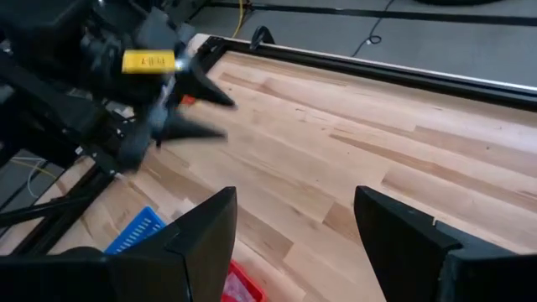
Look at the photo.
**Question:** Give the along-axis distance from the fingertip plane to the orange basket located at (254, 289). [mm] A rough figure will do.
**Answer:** 150

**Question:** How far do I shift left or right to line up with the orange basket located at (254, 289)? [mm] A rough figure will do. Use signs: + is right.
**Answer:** -34

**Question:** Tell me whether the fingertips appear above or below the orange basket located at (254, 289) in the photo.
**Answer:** above

